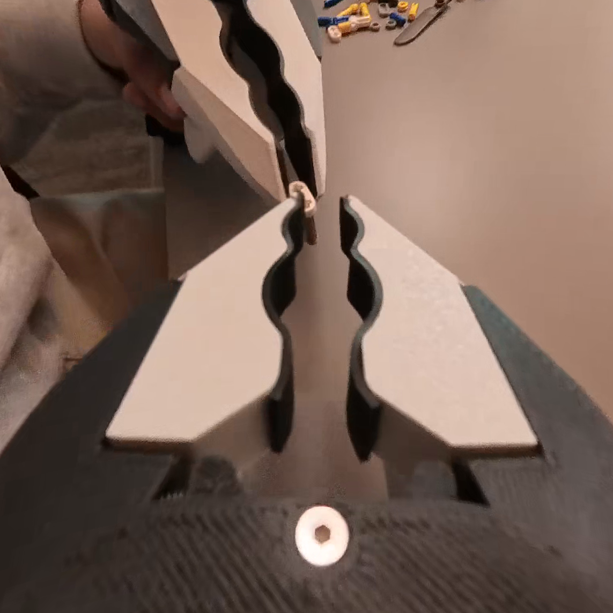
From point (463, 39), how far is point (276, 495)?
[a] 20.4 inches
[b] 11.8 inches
[b] 11.8 inches
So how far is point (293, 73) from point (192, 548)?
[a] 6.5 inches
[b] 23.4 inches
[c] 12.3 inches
[a] 6.5 inches
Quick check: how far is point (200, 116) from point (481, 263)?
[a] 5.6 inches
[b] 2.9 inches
[a] 5.6 inches
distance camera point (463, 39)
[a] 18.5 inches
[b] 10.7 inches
[b] 10.7 inches
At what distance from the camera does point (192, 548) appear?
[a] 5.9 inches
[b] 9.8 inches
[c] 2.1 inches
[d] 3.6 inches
[c] 2.1 inches
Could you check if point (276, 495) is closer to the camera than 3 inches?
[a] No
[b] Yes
[a] No
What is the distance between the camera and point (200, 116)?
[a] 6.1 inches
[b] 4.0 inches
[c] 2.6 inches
[a] 6.1 inches
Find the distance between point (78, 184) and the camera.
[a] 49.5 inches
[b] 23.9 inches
[a] 49.5 inches
